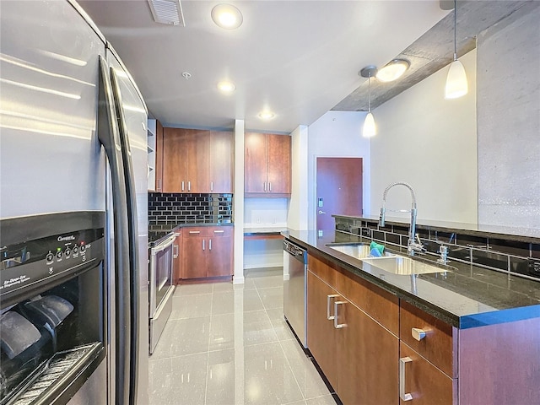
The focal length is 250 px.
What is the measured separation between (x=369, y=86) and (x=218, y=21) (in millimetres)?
2669

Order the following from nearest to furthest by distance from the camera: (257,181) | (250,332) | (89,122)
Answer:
(89,122) < (250,332) < (257,181)

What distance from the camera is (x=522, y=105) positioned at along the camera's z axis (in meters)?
2.40

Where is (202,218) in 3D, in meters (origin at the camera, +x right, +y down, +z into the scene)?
(-1.16, 0.28, 4.28)

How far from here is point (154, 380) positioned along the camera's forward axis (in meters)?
1.74

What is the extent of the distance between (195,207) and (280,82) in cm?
258

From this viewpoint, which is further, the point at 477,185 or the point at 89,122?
the point at 477,185

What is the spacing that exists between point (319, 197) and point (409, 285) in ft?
12.2

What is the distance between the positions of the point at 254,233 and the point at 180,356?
2.20 meters

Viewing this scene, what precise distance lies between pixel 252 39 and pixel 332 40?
60 cm

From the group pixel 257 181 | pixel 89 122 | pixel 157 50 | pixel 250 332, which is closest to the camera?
pixel 89 122

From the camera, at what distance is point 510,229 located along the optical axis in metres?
1.39

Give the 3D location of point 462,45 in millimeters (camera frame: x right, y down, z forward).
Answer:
(2283, -1853, 2943)

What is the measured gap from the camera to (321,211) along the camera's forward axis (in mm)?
4660

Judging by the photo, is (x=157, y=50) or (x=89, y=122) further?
(x=157, y=50)

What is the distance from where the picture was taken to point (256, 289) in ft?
11.6

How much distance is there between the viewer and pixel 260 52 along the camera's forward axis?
2.03 m

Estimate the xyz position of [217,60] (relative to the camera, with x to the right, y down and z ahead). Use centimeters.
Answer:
(-45, -123, 214)

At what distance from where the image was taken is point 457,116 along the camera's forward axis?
3.23m

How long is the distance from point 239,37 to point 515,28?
2.78m

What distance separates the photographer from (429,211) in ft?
12.0

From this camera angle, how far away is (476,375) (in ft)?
2.59
